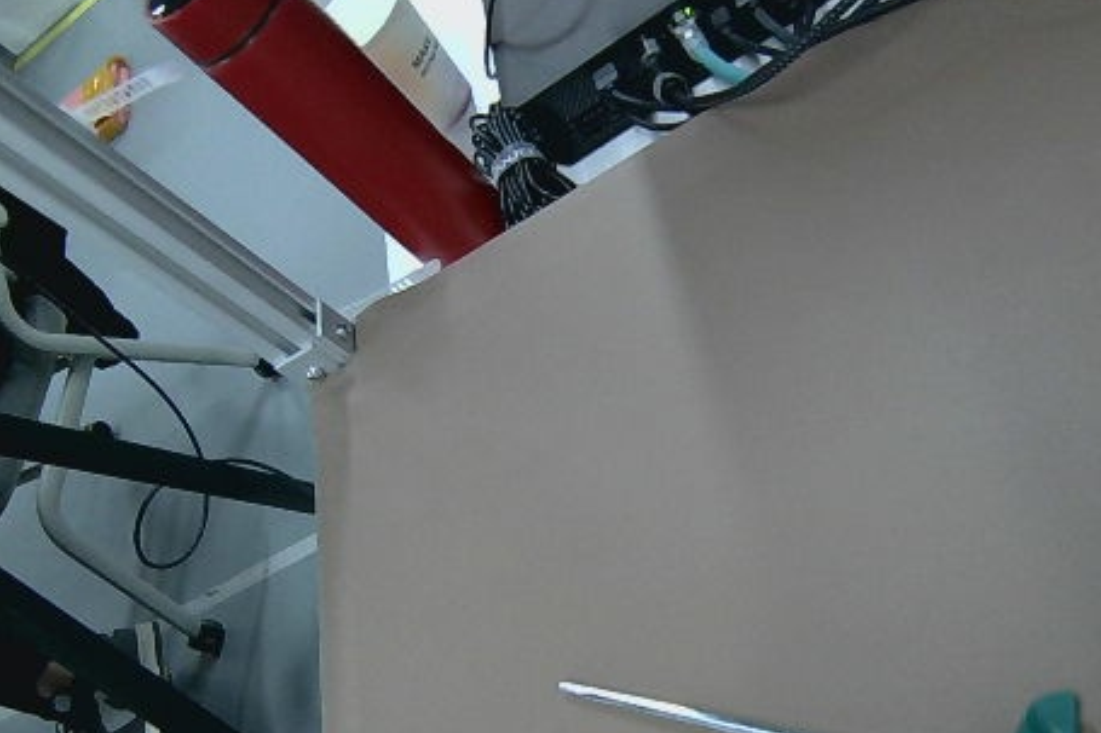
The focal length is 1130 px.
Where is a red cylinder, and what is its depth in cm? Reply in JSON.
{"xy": [226, 6], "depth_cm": 51.6}
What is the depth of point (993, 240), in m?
0.429
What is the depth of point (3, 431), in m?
1.206
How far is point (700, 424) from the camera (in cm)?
47.0
